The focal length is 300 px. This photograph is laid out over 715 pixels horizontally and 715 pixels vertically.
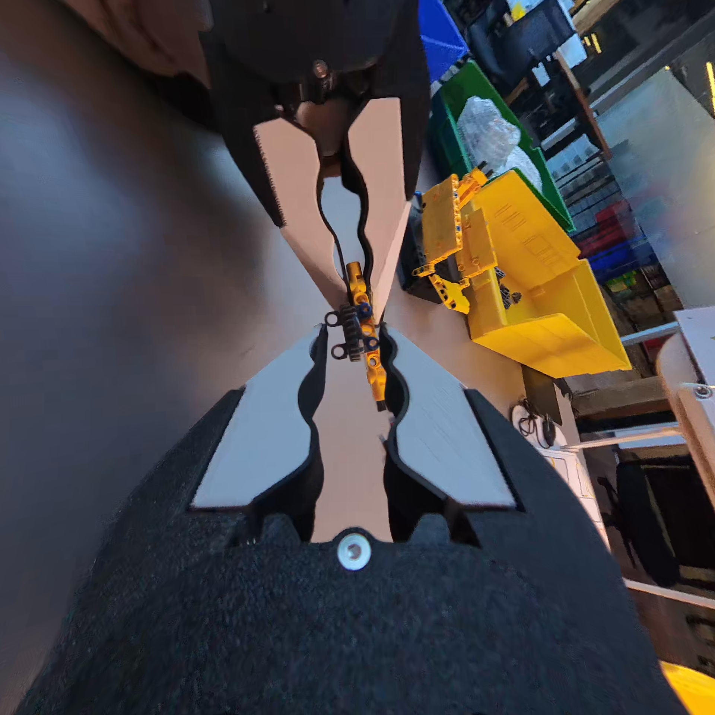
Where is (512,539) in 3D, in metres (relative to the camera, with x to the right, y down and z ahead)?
(0.029, 0.034, 0.057)

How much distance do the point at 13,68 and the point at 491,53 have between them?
3.90 m

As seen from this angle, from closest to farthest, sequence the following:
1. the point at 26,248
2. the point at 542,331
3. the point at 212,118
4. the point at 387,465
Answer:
the point at 387,465 → the point at 26,248 → the point at 212,118 → the point at 542,331

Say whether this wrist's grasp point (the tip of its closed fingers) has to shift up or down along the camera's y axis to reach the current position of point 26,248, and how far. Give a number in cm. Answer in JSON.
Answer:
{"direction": "up", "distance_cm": 3.5}

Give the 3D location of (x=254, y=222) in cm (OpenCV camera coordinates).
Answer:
(-7.6, -9.9, 22.1)

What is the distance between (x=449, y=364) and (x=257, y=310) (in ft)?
0.70

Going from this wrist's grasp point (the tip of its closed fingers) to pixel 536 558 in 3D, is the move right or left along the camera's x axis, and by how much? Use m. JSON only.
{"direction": "right", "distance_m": 0.032}

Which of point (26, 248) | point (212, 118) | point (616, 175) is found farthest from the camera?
point (616, 175)

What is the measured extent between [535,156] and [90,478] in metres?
0.85

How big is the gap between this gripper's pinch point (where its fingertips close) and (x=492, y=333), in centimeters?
24.5

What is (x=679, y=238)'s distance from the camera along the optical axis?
336.3 cm

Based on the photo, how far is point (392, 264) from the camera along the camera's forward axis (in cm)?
15.6

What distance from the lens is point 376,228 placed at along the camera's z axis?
0.477ft

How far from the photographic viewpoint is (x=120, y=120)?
0.18 meters

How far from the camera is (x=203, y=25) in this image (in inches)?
6.50

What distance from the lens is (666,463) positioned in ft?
5.22

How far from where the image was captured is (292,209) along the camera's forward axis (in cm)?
14.0

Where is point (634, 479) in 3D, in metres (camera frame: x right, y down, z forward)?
(1.474, 0.649, 1.597)

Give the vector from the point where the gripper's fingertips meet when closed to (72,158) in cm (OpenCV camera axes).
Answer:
(-15.0, -9.0, 0.5)

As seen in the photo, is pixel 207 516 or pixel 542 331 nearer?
pixel 207 516

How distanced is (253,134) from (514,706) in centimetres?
17.8

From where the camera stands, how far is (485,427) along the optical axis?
0.266ft

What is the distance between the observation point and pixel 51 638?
0.10m

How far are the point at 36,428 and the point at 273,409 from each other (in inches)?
4.26

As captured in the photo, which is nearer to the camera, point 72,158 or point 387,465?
point 387,465

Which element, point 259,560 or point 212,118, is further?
point 212,118

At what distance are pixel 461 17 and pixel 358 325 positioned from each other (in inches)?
280.51
